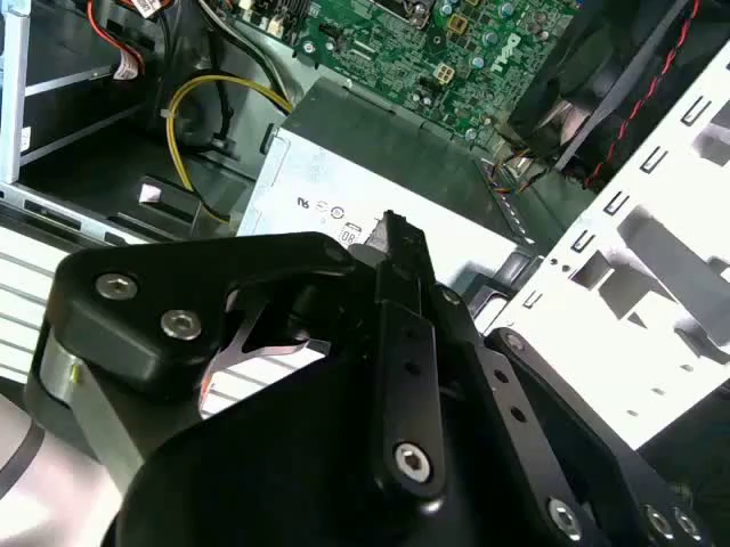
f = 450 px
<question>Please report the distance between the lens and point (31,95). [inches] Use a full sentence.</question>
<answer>The depth of point (31,95) is 8.2 inches.</answer>
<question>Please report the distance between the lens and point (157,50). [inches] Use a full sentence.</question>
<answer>The depth of point (157,50) is 12.6 inches.</answer>
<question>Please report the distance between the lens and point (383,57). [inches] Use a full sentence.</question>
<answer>The depth of point (383,57) is 12.3 inches.</answer>
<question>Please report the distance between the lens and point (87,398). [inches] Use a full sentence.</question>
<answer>The depth of point (87,398) is 2.9 inches.</answer>
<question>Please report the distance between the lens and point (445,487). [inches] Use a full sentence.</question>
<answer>The depth of point (445,487) is 2.5 inches.</answer>
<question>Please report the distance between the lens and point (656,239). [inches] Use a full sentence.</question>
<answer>The depth of point (656,239) is 14.4 inches.</answer>
